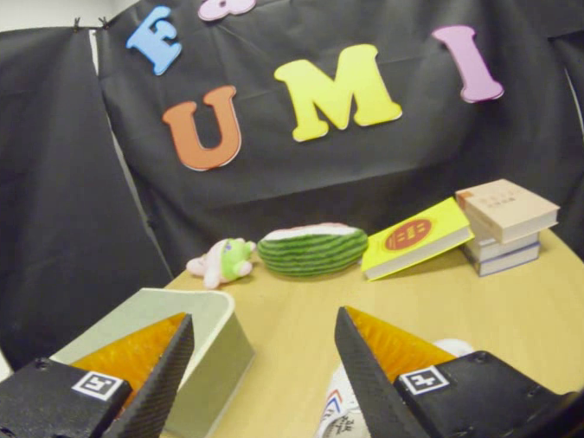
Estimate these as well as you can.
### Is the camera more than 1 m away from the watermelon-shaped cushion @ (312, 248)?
no

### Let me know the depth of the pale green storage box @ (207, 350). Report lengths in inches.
about 14 in

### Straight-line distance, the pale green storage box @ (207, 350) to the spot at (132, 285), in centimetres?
about 93 cm

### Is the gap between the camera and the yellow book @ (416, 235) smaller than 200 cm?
yes

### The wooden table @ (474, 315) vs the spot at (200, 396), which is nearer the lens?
the spot at (200, 396)

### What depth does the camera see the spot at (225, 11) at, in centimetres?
about 74 cm

